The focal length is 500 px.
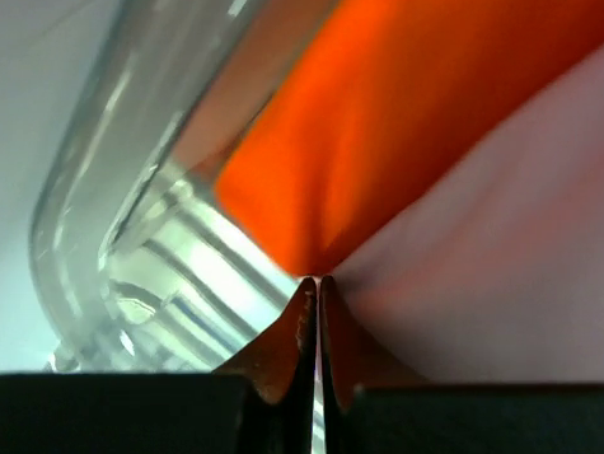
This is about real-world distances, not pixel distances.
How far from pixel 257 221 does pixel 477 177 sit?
0.192 feet

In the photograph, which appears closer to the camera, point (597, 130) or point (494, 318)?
point (597, 130)

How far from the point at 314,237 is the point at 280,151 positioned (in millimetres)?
24

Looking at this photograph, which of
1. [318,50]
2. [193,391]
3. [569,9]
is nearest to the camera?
[193,391]

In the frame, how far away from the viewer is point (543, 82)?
9.6 cm

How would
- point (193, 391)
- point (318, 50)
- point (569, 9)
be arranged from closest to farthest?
1. point (193, 391)
2. point (569, 9)
3. point (318, 50)

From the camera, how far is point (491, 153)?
10.6 centimetres

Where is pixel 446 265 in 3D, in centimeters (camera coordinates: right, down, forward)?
(3.5, 0.9, 11.9)

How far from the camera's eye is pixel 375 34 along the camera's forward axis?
0.343 feet

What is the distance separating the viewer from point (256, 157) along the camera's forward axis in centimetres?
13.0

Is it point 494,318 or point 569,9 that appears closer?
point 569,9

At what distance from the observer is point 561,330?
0.370ft

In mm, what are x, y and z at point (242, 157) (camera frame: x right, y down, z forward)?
(-16, -18, 132)

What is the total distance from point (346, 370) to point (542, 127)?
0.06 meters

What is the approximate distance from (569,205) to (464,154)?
24 millimetres

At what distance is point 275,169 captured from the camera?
0.421 feet

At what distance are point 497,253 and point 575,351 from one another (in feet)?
0.10

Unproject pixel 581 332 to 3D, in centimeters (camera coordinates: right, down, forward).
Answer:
(6.4, 2.4, 11.1)

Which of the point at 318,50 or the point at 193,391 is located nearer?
the point at 193,391

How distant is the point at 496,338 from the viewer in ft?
0.39

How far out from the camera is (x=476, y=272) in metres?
0.12

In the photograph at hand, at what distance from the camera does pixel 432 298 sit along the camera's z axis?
12.2 centimetres

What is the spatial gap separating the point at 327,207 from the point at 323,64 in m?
0.04
